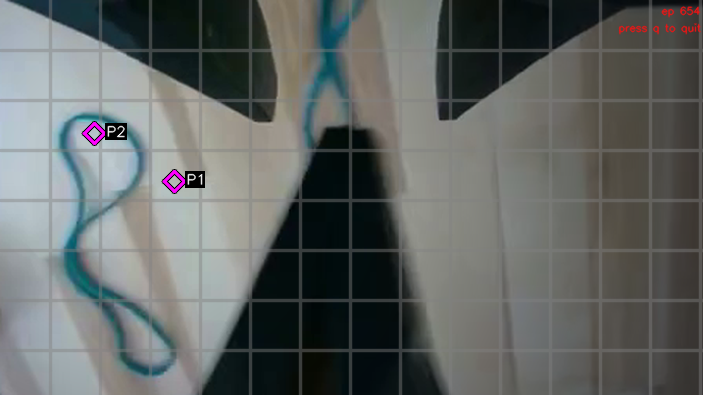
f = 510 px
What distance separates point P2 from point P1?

about 3.9 cm

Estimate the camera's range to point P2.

about 23.5 cm

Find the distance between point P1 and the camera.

about 24.2 cm

